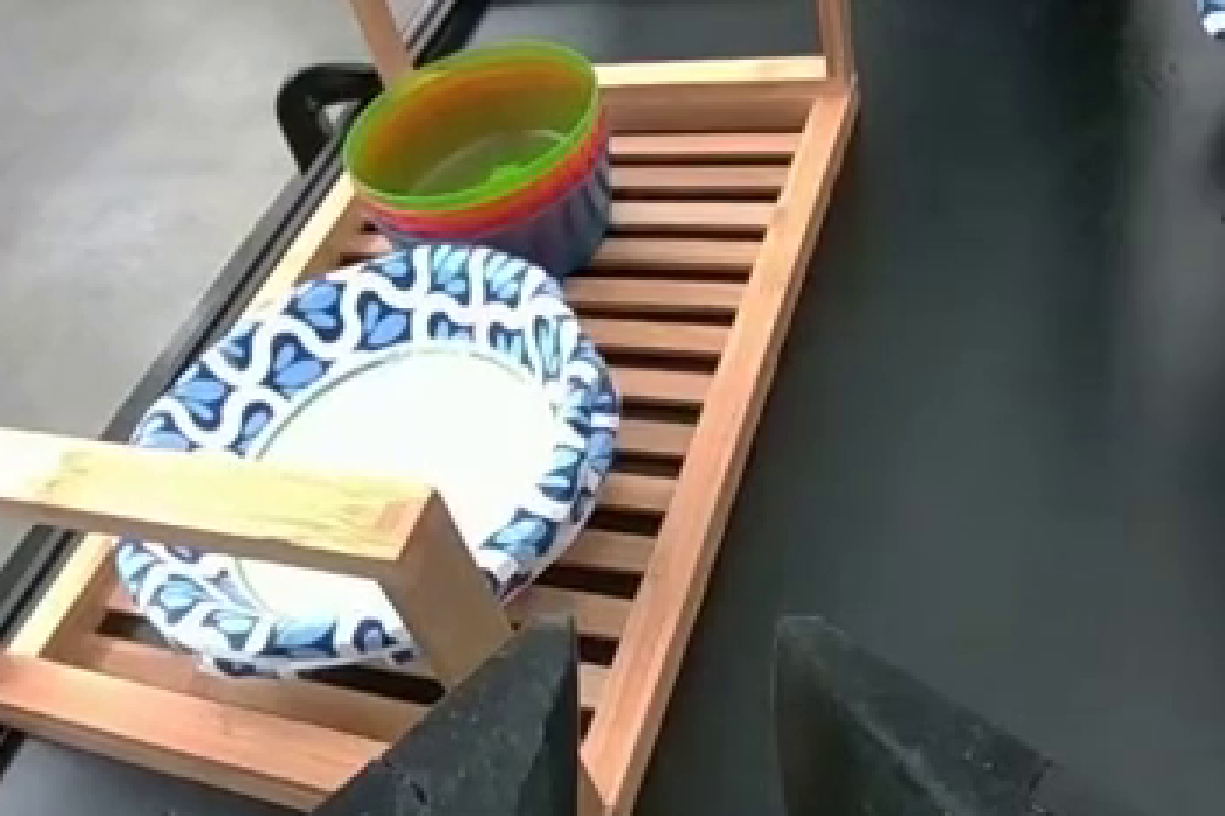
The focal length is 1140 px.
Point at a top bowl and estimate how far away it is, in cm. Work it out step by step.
Position in the image: (474, 127)
Opposite edges: (355, 177), (595, 81)
Size in pixels = √((595 - 355)² + (177 - 81)²) = 258 px
Actual size ≈ 11.7 cm
Distance from the camera = focal length × actual size / size in pixels = 1140 × 11.7 / 258 = 51.7 cm
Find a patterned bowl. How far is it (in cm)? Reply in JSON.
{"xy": [418, 372], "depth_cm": 45.2}
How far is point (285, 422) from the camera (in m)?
0.45
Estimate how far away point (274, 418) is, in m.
0.45
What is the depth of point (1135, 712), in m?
0.33
